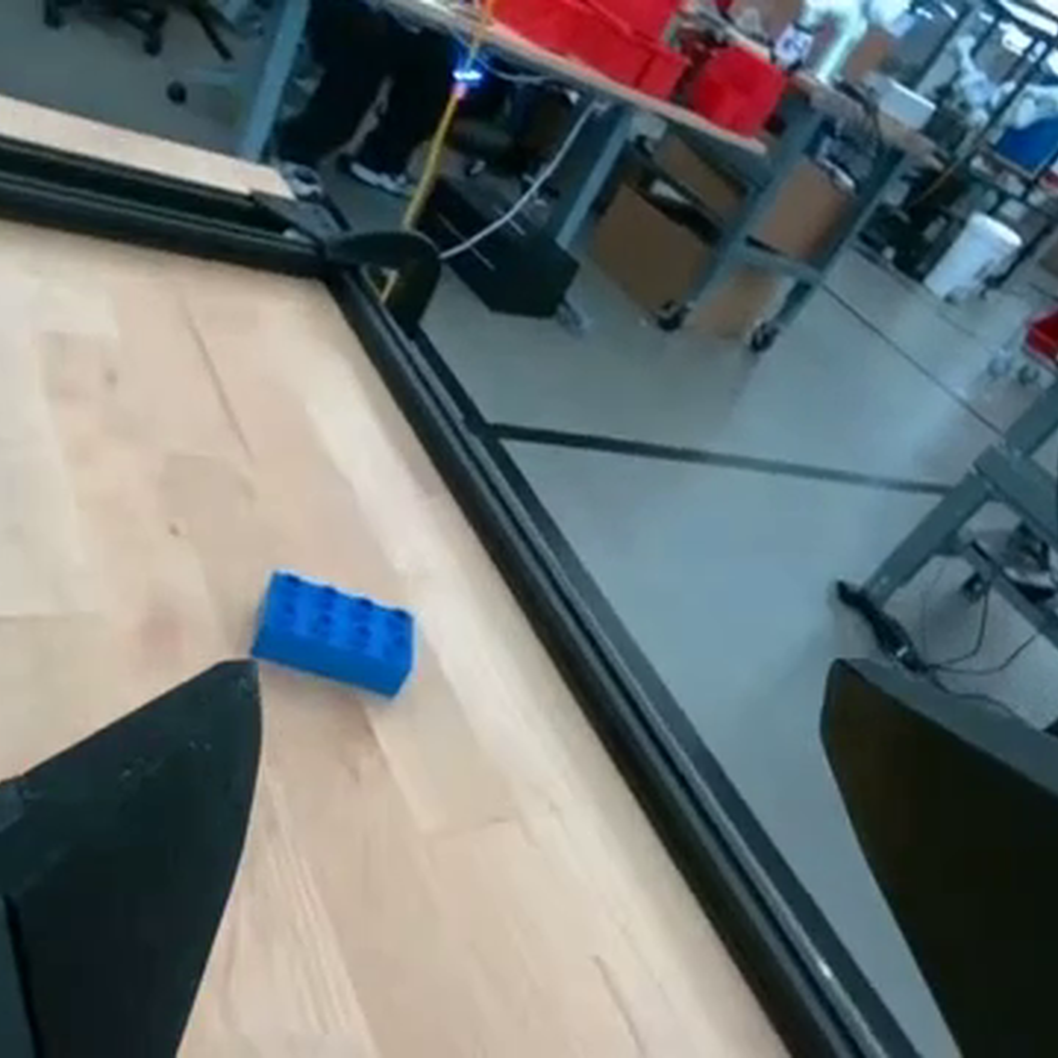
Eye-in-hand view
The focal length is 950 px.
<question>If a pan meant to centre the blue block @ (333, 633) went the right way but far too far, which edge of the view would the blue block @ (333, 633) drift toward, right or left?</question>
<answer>Right</answer>
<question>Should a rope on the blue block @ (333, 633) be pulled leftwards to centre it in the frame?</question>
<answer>No</answer>
